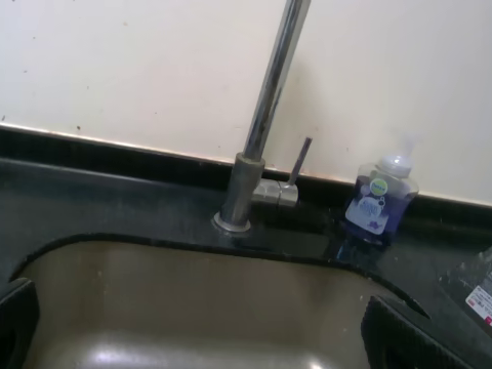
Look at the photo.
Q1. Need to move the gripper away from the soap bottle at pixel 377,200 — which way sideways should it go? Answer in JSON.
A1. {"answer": "left"}

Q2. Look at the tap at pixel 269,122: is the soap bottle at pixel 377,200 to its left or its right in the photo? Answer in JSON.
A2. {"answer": "right"}

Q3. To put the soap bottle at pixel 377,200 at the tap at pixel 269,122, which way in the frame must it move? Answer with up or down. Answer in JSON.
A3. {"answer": "up"}

